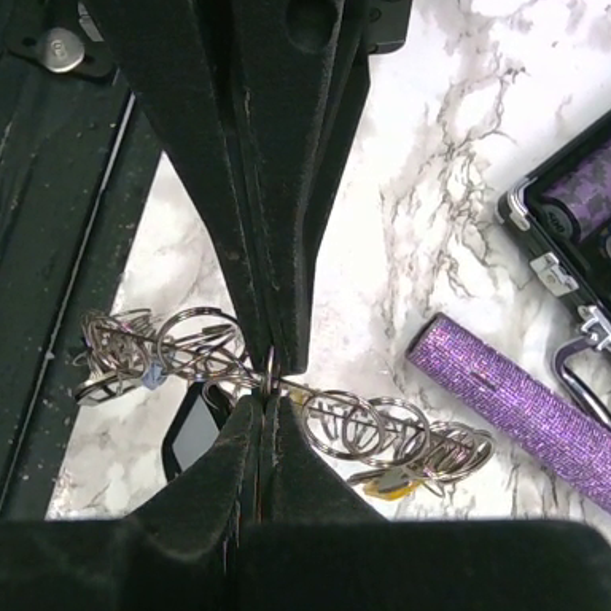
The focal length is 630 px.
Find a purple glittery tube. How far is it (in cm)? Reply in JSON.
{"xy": [552, 430], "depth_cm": 36.6}
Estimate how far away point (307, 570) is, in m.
0.03
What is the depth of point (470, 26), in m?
0.44
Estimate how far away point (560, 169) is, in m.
0.39
